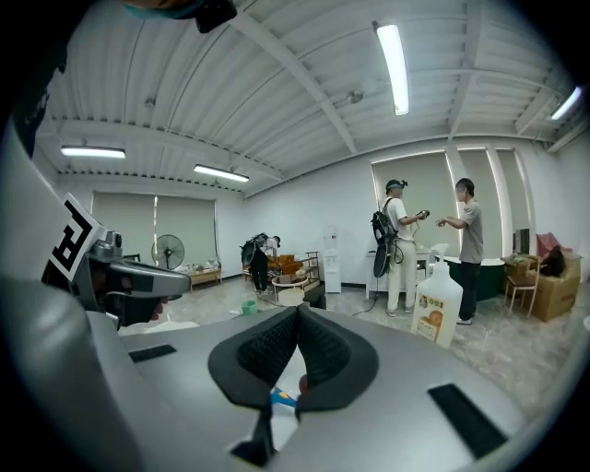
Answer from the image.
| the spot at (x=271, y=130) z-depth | 6.4 feet |
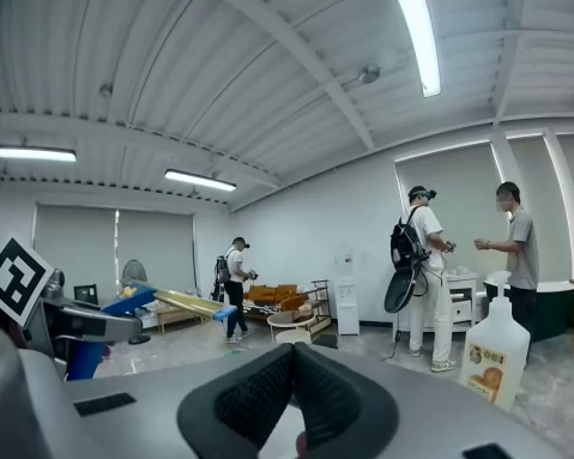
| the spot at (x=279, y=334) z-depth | 7.2 feet |
